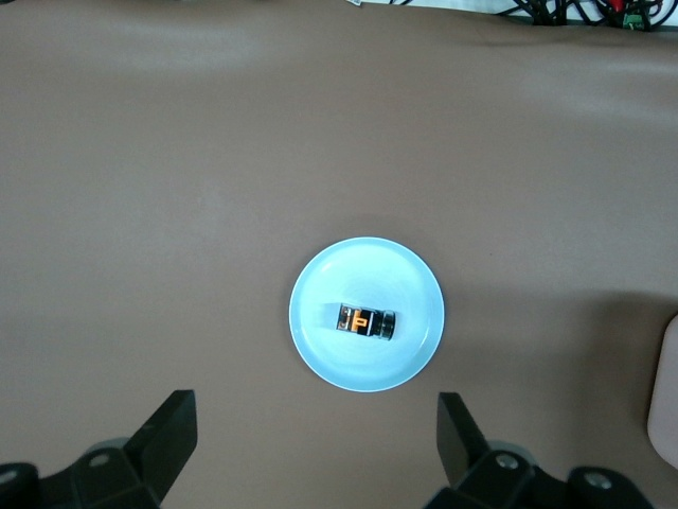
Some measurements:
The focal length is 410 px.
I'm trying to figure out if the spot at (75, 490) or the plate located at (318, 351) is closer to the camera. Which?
The spot at (75, 490).

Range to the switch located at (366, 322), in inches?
Approx. 18.6 inches.

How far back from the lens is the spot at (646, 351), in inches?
Approx. 20.0 inches.

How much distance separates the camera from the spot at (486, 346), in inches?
Approx. 20.0 inches.

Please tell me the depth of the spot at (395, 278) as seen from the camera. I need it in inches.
Approx. 19.9 inches.

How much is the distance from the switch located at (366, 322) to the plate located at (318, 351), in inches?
Approx. 3.0 inches.

